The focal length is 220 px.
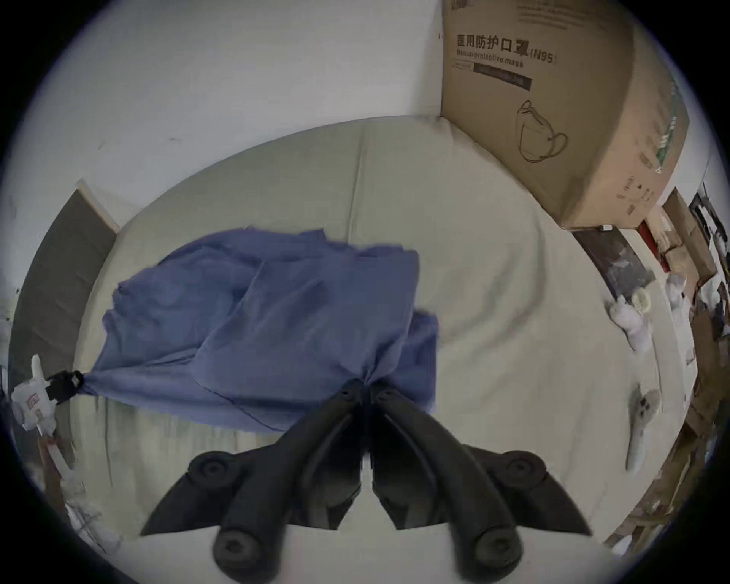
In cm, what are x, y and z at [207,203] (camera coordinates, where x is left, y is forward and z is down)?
(37.3, 39.3, -21.1)

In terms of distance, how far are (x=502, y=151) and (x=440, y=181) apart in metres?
0.235

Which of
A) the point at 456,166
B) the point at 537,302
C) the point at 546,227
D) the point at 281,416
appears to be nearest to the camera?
the point at 281,416

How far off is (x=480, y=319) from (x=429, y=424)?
0.571 feet

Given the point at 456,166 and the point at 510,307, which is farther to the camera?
the point at 456,166

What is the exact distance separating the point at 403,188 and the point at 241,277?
0.276m

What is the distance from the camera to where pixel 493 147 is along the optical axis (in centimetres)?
38.6

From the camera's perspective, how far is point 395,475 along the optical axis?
67 millimetres

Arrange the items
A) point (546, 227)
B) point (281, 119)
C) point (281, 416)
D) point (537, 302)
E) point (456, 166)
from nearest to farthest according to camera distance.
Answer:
1. point (281, 416)
2. point (537, 302)
3. point (546, 227)
4. point (456, 166)
5. point (281, 119)

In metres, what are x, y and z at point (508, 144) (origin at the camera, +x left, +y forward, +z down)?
(-0.319, 0.335, -0.330)

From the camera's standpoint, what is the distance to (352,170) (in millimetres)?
366

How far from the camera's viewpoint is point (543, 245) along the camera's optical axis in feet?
0.814

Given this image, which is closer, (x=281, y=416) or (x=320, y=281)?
(x=281, y=416)

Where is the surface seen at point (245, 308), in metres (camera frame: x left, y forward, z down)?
(0.131, 0.214, 0.018)

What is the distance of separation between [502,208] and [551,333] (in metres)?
0.211

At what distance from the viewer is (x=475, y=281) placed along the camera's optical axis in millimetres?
230

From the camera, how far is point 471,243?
257 millimetres

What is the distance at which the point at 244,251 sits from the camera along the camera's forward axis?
0.261 m

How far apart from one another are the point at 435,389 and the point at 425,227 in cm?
20.4

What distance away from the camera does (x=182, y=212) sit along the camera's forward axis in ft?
1.320

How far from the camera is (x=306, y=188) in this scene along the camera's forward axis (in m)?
0.350

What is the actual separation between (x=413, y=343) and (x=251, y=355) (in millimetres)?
159

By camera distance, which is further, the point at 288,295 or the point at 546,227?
the point at 546,227
